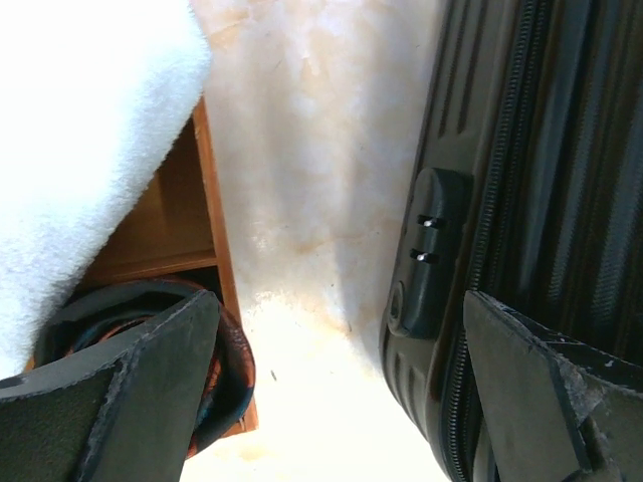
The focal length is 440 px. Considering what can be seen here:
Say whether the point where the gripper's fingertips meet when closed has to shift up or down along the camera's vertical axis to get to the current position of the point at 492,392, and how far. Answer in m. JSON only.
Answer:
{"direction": "down", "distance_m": 0.023}

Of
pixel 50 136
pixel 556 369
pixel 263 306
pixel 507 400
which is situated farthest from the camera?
pixel 263 306

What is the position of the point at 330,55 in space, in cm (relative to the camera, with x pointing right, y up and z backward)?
(0.5, 11.0, -25.7)

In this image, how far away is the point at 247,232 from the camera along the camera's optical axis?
0.842 ft

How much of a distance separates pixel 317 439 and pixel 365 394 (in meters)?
0.04

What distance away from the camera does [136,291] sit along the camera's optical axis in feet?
0.56

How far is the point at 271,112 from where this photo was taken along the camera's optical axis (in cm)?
25.3

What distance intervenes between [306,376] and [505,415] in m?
0.18

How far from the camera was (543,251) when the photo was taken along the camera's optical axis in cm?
14.4

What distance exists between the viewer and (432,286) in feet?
0.62

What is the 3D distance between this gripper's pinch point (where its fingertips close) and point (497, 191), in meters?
0.07

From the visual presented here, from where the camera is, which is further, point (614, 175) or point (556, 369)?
point (614, 175)

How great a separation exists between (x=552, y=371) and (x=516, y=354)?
0.02 meters

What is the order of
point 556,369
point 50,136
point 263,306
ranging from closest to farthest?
1. point 556,369
2. point 50,136
3. point 263,306

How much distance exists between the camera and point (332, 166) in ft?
0.87

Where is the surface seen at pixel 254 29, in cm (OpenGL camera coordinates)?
(-3.8, 12.0, -24.6)

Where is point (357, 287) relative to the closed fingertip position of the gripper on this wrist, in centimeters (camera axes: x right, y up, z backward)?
(1.7, -1.0, -12.7)

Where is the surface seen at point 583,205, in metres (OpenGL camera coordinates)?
(0.082, 0.011, -0.132)

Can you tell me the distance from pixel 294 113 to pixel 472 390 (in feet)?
0.58

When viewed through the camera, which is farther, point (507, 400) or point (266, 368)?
point (266, 368)

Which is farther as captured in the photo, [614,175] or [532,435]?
[614,175]

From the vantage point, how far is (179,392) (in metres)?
0.11

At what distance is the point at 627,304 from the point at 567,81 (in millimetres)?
76

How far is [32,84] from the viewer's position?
0.473ft

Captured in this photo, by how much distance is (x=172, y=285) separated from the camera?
17.4 centimetres

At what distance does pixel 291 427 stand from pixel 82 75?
224mm

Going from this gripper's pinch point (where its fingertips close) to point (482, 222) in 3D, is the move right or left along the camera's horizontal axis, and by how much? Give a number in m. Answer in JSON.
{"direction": "right", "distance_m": 0.056}
